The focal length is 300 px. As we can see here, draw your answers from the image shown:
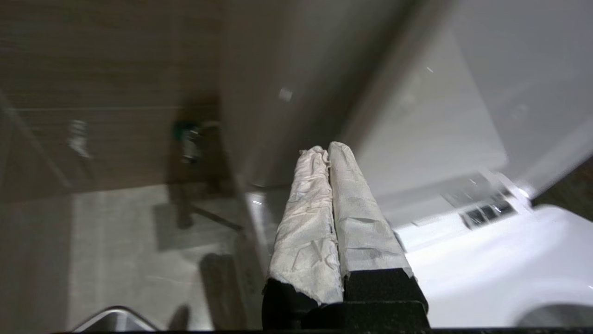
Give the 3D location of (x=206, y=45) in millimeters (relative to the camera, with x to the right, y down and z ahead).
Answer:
(-130, -183, 437)

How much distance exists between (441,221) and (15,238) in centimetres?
55.1

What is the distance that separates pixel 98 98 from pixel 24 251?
0.798 ft

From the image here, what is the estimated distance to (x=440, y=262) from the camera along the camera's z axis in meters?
0.307

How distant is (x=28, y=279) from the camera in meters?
0.422

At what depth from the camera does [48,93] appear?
1.421 ft

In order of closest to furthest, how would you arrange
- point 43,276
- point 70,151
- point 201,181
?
point 43,276, point 70,151, point 201,181

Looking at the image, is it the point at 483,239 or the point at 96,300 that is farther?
the point at 96,300

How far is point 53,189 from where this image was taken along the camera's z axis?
1.816 feet

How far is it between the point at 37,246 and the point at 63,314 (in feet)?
0.494

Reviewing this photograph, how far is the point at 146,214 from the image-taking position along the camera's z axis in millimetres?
682

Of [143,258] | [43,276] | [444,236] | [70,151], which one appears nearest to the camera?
[444,236]

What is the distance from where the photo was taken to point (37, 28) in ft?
1.169

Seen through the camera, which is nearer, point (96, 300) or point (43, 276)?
point (43, 276)

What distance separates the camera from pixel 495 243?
329mm

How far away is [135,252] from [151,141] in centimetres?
24.4

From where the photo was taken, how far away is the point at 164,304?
1.959 feet

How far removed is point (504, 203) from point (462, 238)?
99mm

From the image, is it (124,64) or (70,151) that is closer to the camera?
(124,64)

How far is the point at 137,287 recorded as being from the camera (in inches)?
23.65

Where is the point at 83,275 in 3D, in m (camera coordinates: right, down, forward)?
(-0.420, 0.208, 0.589)

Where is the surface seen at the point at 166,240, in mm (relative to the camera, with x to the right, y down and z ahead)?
(-288, 156, 665)

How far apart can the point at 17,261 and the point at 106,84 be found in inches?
10.69
